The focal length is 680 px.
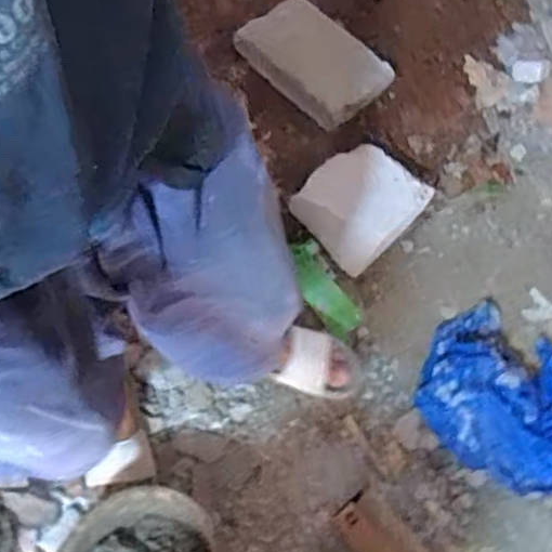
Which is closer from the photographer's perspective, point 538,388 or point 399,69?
point 538,388

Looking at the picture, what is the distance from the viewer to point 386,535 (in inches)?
44.66

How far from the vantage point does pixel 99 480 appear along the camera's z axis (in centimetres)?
113.7

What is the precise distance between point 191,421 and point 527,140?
99.8 centimetres

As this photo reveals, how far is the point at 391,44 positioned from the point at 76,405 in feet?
4.205

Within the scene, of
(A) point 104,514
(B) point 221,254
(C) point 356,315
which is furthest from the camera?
(C) point 356,315

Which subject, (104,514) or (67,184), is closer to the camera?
(67,184)

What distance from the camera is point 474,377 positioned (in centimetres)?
122.7

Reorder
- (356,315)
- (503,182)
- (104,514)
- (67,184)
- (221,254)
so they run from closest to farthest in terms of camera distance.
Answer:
(67,184) < (221,254) < (104,514) < (356,315) < (503,182)

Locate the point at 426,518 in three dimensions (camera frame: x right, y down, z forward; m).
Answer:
(0.266, 0.428, 1.195)

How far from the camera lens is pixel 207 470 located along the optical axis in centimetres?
121.1

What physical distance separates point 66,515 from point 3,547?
0.104 metres

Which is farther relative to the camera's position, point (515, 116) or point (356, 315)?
point (515, 116)

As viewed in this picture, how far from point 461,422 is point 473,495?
0.128 meters

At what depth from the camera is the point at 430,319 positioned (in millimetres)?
1357

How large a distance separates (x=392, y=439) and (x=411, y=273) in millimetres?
354

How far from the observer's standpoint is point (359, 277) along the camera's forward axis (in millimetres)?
1406

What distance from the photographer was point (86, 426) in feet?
2.399

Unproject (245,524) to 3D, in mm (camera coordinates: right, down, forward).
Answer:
(-53, 431, 1187)

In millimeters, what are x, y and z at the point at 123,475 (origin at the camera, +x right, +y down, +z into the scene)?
(-268, 352, 1208)

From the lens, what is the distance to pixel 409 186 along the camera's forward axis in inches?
53.38

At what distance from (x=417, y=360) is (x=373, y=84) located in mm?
621

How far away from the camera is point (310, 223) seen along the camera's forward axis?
132.6 cm
